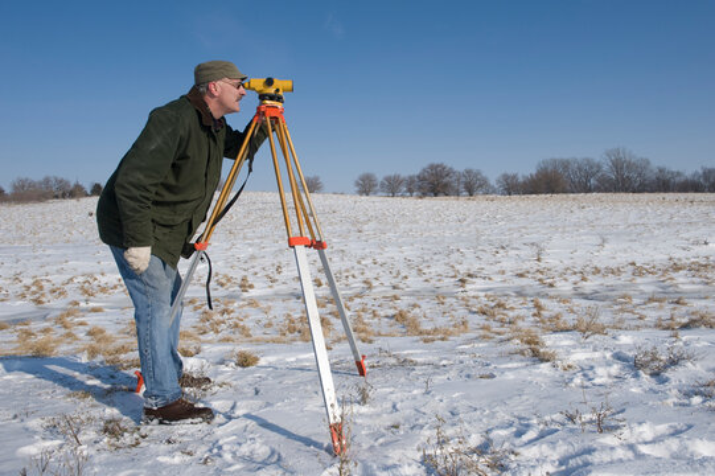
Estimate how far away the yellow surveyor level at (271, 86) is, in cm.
292.0
